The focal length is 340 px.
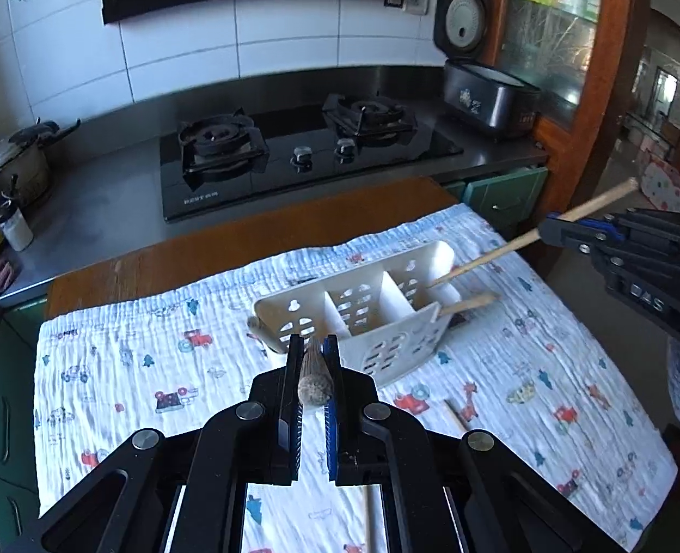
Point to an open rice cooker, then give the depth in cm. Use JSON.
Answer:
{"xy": [485, 99], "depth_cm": 82.3}

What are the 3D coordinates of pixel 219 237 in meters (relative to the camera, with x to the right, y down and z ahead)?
(-0.199, -0.064, 0.530)

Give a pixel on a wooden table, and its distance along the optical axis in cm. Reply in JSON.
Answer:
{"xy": [230, 246], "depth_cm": 51.5}

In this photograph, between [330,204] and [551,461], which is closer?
[551,461]

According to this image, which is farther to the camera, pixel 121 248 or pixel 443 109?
pixel 443 109

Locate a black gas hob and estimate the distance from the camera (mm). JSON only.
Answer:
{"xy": [300, 164], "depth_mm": 715}

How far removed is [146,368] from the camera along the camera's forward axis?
36.0 cm

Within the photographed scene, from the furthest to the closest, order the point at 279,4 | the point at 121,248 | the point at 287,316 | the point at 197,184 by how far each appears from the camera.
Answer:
the point at 279,4
the point at 197,184
the point at 121,248
the point at 287,316

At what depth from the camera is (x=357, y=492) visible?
11.27 inches

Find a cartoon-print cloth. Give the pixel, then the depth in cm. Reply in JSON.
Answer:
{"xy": [121, 371], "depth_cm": 35.1}

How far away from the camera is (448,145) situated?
32.97 inches

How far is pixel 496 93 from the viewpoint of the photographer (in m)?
0.79

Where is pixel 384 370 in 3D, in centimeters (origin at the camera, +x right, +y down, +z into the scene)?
(4.6, 9.7, 33.7)

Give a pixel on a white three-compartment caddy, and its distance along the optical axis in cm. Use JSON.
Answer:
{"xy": [398, 350], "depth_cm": 31.2}

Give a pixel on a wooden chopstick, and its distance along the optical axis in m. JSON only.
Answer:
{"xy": [314, 388], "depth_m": 0.086}

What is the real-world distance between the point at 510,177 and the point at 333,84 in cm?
62.7

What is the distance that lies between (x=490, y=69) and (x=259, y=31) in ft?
2.51

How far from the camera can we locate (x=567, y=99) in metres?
0.83

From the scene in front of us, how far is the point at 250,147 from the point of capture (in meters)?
0.73

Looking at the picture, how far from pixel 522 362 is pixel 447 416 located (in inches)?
5.39

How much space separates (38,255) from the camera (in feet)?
1.59

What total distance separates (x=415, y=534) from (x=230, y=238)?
1.752 ft

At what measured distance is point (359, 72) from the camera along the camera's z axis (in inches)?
38.52
